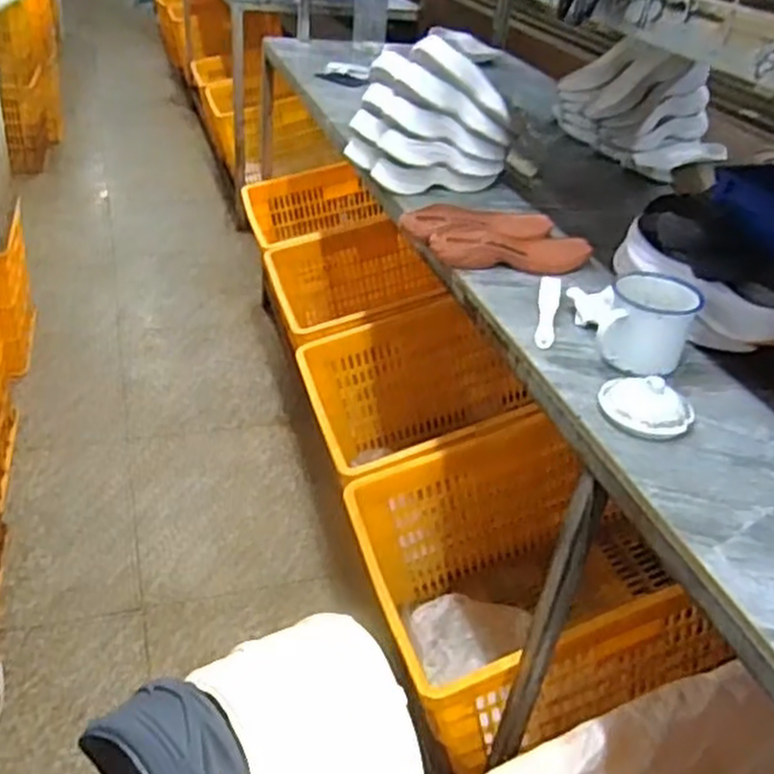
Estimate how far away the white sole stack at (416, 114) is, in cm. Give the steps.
Edges: (350, 122), (510, 122)
Actual size ≈ 29.2 cm
Apparent size = 510 - 350 = 160 px
Focal length ≈ 770 px
Depth = focal length * actual size / apparent size = 770 * 29.2 / 160 = 140.5 cm
